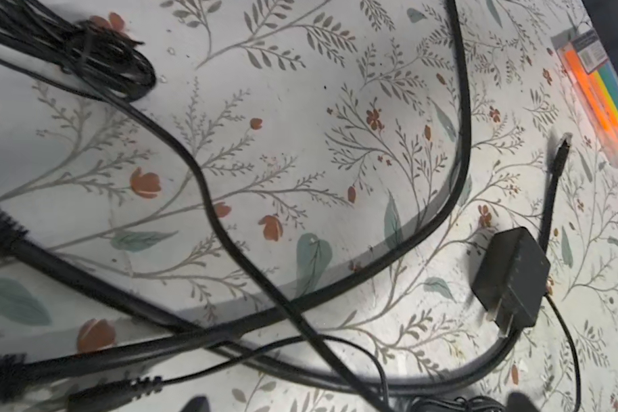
Q: open gripper how much for the small black adapter at (507, 282), in inches? Leave out the unit.
A: 1.7
Q: If I'm looking through this camera, how far away is the small black adapter at (507, 282), in inches? Leave out the unit.
A: 10.5
